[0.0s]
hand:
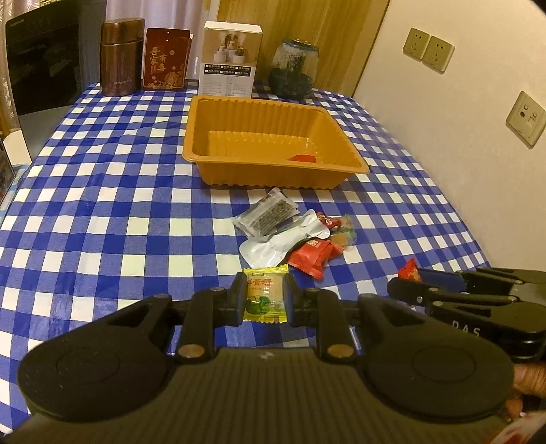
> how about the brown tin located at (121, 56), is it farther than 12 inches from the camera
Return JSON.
{"result": true}
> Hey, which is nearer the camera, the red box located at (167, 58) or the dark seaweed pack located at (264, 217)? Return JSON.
{"result": "dark seaweed pack"}
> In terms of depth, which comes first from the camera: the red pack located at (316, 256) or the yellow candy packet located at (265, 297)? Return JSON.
{"result": "yellow candy packet"}
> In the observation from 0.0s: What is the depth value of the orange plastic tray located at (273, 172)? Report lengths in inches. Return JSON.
{"result_in": 14.0}
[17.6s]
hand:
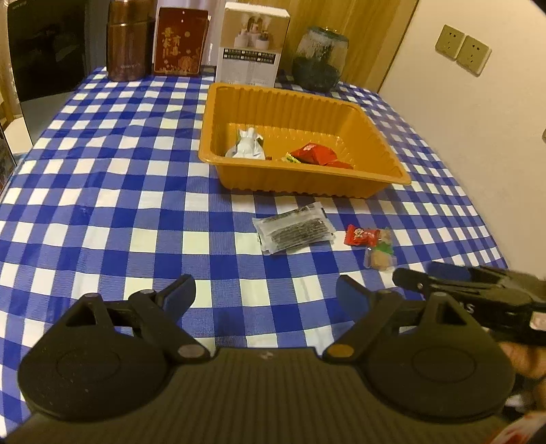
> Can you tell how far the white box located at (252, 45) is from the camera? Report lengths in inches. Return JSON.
{"result_in": 17.2}
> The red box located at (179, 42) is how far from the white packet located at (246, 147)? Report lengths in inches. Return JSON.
{"result_in": 13.4}
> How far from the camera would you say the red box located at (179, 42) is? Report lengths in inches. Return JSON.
{"result_in": 16.9}
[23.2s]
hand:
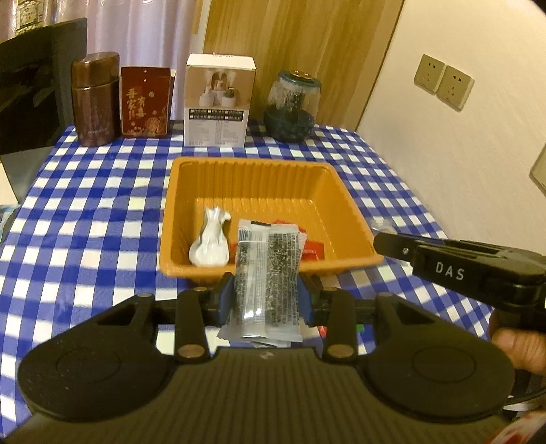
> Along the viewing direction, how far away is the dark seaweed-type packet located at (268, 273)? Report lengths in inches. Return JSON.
{"result_in": 5.9}
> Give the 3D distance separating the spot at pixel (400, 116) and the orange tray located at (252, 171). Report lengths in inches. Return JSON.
{"result_in": 18.6}
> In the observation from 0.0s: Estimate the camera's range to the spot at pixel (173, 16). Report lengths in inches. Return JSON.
{"result_in": 39.8}
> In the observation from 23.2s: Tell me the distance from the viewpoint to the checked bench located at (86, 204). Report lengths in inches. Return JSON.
{"result_in": 13.4}
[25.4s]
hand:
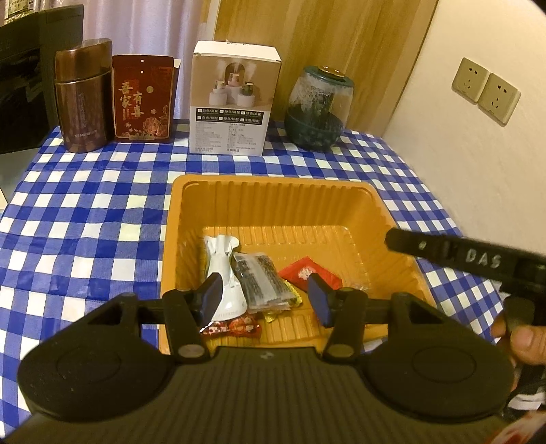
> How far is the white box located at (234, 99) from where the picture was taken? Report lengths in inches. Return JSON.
{"result_in": 14.5}
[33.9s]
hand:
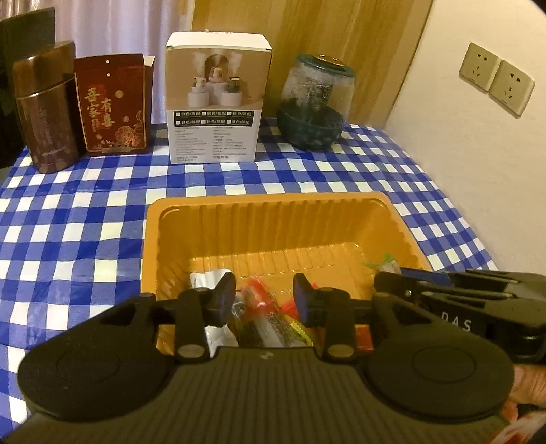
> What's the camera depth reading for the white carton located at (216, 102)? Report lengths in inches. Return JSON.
{"result_in": 12.1}
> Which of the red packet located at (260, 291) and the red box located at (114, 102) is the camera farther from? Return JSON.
{"result": "red box"}
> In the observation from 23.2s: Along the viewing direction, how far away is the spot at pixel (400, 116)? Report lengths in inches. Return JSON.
{"result_in": 23.3}
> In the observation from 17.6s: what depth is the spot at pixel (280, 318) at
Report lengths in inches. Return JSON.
{"result_in": 8.8}
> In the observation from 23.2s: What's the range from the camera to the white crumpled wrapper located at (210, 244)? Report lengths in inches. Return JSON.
{"result_in": 12.3}
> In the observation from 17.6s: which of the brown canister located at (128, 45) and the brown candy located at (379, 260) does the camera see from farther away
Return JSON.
{"result": "brown canister"}
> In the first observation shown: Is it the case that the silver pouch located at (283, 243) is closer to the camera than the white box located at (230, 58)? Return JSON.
{"result": true}
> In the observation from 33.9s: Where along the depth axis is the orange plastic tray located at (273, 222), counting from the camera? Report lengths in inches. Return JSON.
{"result_in": 10.6}
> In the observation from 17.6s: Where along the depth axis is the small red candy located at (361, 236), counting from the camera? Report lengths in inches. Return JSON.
{"result_in": 11.5}
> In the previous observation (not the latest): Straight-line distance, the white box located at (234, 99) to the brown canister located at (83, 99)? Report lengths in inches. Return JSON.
{"result_in": 10.1}
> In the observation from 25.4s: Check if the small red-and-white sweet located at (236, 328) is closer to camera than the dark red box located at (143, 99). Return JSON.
{"result": true}
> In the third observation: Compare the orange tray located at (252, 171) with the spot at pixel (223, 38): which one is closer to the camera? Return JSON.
{"result": "orange tray located at (252, 171)"}
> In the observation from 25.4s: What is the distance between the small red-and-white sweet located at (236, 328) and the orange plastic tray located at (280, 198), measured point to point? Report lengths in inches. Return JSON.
{"result_in": 6.7}
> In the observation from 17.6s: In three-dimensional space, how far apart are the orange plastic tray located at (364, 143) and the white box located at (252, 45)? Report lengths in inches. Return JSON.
{"result_in": 11.9}
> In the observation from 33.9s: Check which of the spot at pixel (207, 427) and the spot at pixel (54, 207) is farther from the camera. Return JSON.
{"result": "spot at pixel (54, 207)"}
